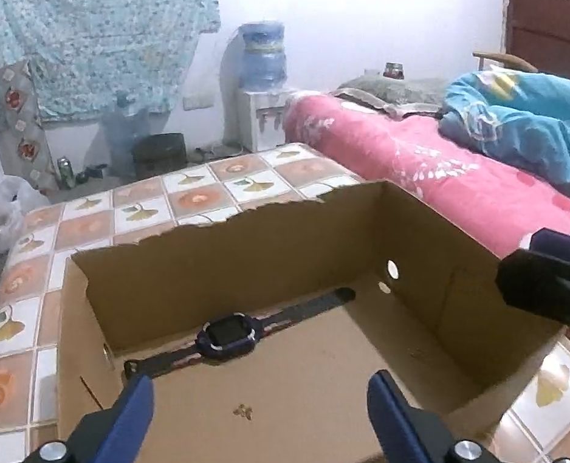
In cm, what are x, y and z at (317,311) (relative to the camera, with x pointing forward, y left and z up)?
(35.3, -3.2, -7.6)

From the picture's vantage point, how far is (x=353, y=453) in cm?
23.0

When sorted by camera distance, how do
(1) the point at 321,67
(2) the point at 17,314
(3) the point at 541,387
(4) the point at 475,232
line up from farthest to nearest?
(1) the point at 321,67 > (4) the point at 475,232 > (2) the point at 17,314 > (3) the point at 541,387

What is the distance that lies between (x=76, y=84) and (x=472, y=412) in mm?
2188

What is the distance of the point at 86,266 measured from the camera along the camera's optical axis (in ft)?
0.872

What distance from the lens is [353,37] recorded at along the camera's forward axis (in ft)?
6.884

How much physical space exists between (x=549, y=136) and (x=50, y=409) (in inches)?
33.66

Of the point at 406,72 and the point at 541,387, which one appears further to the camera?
the point at 406,72

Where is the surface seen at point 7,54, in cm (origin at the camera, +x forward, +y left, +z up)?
(145.3, 146.3, 104.4)

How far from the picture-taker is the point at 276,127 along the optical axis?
6.654 ft

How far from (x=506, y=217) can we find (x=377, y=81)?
600 millimetres

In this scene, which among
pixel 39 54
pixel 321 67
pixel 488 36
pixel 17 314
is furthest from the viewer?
pixel 488 36

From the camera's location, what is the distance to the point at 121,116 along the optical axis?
5.848 ft

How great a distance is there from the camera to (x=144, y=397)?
9.8 cm

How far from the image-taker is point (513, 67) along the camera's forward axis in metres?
1.605

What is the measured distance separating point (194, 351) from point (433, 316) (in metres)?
0.220

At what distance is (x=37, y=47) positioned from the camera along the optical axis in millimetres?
1519

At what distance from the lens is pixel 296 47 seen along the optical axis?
6.651 ft

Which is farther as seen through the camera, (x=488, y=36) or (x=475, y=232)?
(x=488, y=36)

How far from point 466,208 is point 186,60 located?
1.872 metres

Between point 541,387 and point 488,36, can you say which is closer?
point 541,387

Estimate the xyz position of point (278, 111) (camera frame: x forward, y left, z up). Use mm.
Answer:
(1990, 32, 664)

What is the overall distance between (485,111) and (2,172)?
2.190 meters
